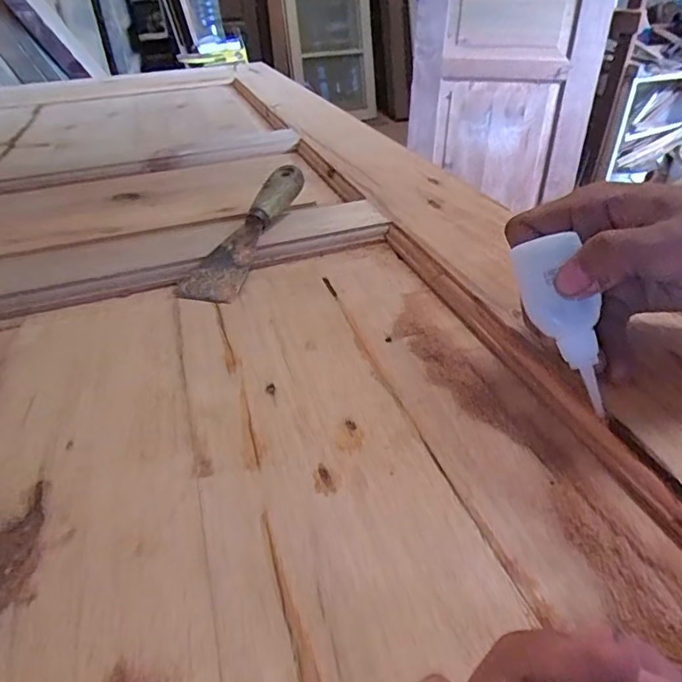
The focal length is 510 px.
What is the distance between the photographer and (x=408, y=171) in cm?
53.2

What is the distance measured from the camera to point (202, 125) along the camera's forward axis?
873mm

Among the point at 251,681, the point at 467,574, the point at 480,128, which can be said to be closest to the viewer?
the point at 251,681

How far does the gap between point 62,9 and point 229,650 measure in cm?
198.5

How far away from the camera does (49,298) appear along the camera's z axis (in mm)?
369

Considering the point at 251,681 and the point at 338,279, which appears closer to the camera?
the point at 251,681

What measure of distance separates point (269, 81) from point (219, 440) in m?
1.150

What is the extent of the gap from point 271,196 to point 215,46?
4.328 ft

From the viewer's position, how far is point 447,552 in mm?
195

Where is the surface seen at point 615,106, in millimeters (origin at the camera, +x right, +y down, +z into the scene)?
(988, -846, 1826)

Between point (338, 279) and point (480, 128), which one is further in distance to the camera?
point (480, 128)

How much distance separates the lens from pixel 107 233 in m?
0.463

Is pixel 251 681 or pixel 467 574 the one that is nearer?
pixel 251 681

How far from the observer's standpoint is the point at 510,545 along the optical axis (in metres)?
0.194

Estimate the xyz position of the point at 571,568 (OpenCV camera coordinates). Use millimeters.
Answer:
(84, 83, 184)

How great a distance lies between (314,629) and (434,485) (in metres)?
0.075

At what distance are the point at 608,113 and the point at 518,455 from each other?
6.650 ft

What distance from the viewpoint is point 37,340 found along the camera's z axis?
33.4cm

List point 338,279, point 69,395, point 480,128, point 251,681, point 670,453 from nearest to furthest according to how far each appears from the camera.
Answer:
point 251,681, point 670,453, point 69,395, point 338,279, point 480,128

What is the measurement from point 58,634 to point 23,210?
1.598 ft

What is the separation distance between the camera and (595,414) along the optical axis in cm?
23.5

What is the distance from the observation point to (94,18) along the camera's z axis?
64.05 inches

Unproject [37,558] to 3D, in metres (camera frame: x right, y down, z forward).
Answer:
(-0.121, 0.087, 0.202)
